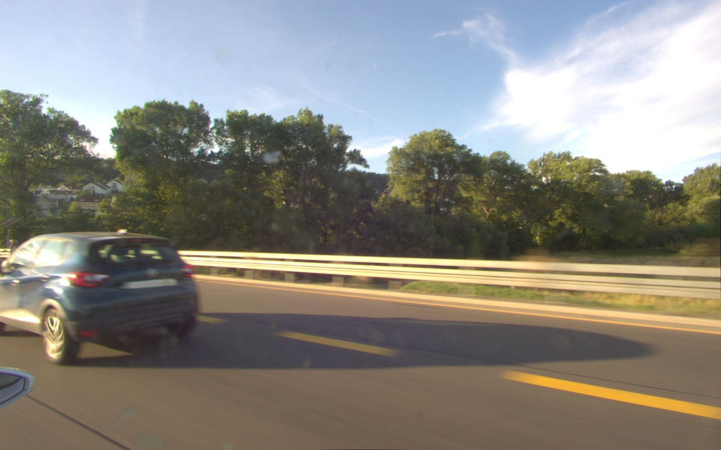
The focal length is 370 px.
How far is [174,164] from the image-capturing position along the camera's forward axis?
62717 millimetres

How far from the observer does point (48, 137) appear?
5276cm

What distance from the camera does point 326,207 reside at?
72141 mm

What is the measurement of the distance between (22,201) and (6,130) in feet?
32.9

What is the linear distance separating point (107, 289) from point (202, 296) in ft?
3.64

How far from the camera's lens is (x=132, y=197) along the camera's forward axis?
63.3m

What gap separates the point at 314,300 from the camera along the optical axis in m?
8.78

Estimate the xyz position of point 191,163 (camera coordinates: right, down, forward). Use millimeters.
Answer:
(-29839, -11621, 64842)

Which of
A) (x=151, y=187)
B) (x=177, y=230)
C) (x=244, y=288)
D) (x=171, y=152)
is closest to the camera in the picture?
(x=244, y=288)

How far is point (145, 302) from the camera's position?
14.0 ft

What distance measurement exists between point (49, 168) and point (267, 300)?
63088 millimetres

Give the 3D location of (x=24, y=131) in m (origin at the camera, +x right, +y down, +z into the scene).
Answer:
(-47.01, -13.49, 51.47)

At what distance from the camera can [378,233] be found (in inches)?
2715

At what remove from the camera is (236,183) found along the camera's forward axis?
66.3m

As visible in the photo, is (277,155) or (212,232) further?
(277,155)

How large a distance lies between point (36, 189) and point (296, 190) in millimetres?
45333

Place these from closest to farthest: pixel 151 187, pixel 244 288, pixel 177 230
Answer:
pixel 244 288
pixel 177 230
pixel 151 187

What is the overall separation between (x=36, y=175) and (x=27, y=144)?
4.71 m

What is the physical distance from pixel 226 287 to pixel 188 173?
59.5 metres

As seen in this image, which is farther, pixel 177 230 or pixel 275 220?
pixel 275 220

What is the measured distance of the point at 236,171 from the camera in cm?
7178

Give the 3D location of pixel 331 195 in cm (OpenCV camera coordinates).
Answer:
(-572, -674, 7073)

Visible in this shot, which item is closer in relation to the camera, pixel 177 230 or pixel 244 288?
pixel 244 288
